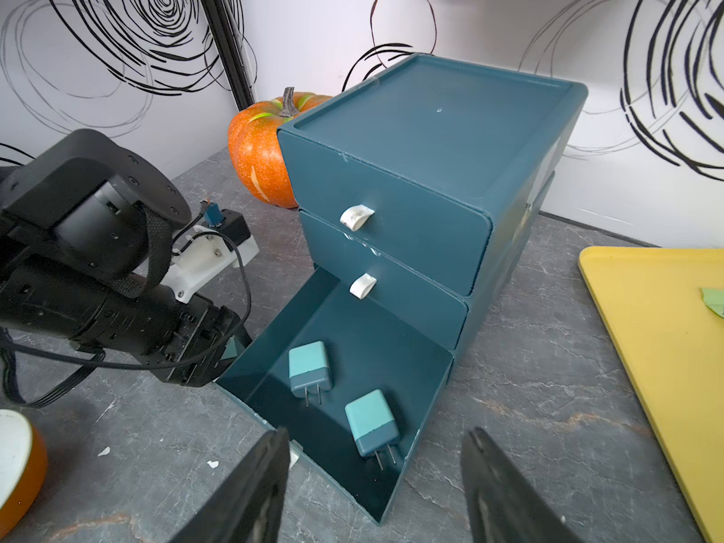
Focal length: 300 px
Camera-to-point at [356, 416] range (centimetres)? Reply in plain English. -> The depth is 29.1 cm.
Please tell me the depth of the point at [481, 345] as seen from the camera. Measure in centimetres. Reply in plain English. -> Roughly 36.0 cm from the viewpoint.
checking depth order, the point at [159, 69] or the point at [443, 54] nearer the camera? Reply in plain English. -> Pretty sure it's the point at [443, 54].
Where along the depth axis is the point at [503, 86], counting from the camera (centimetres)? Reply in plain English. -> It's about 27.0 cm away.
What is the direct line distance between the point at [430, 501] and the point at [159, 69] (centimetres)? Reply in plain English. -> About 80.5 cm apart.
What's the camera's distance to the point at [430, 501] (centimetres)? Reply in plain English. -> The depth is 27.1 cm.
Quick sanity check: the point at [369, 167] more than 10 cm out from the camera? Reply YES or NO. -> YES
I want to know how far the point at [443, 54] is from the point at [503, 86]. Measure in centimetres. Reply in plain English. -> Looks like 27.2 cm.
